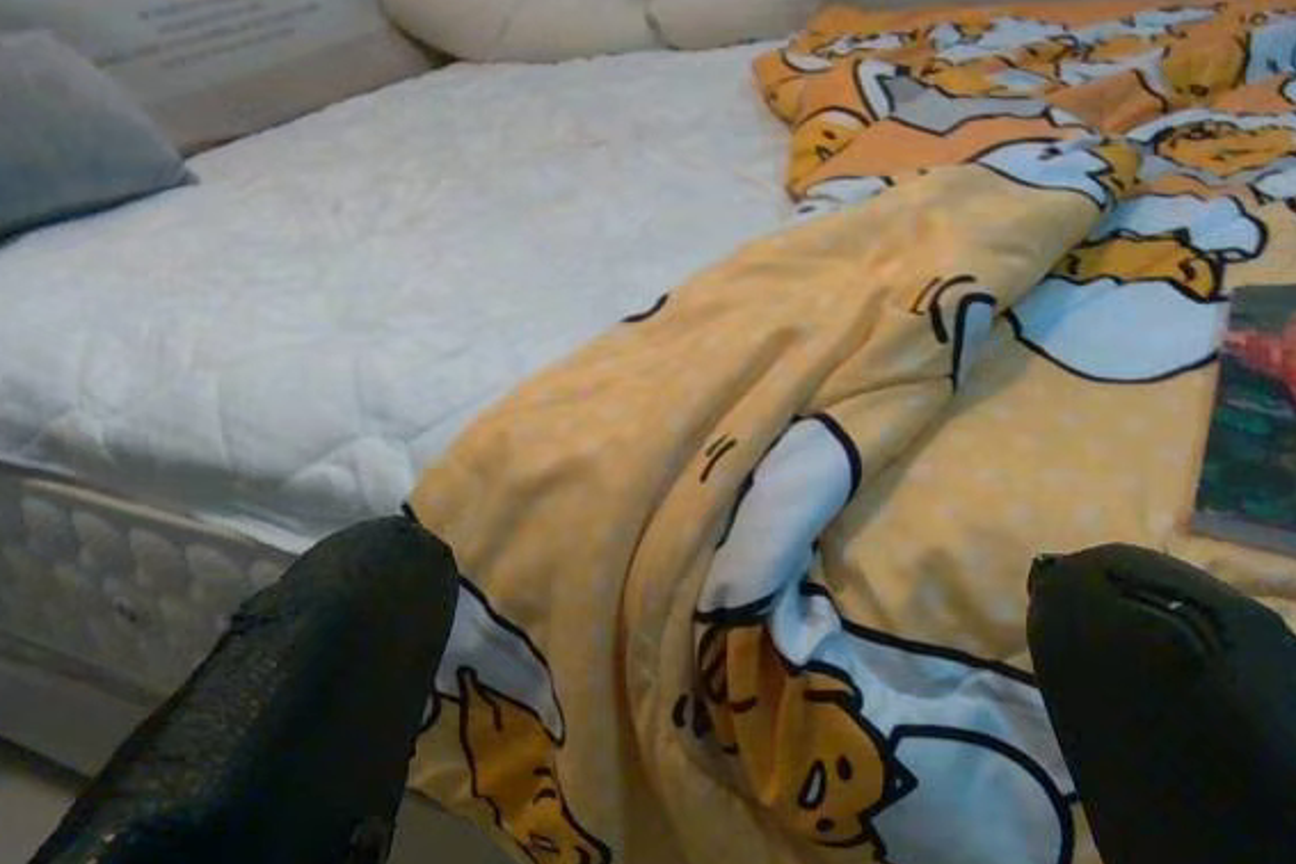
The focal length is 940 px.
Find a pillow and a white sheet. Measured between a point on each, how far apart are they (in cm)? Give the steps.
Pillow: at (37, 140), depth ≈ 99.6 cm
White sheet: at (245, 350), depth ≈ 69.2 cm
Difference across the image ≈ 45.8 cm
Depth difference = 99.6 − 69.2 = 30.4 cm
Straight-line distance = √(difference across the image² + depth difference²) = √(45.8² + 30.4²) = 55.0 cm
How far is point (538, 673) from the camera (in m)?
0.524
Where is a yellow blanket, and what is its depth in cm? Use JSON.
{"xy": [739, 709], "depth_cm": 44.4}
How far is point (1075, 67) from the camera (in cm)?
101.2
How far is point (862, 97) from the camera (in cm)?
80.7
